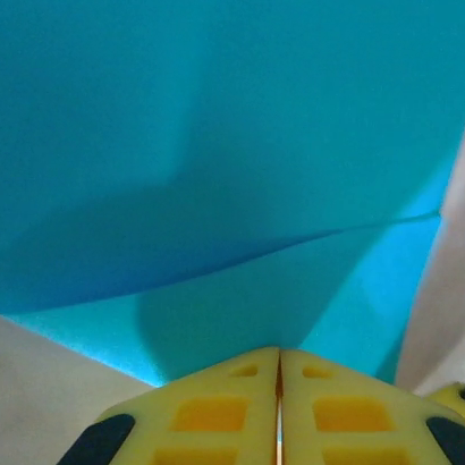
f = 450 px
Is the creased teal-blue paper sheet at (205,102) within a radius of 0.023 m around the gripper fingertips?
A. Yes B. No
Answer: B.
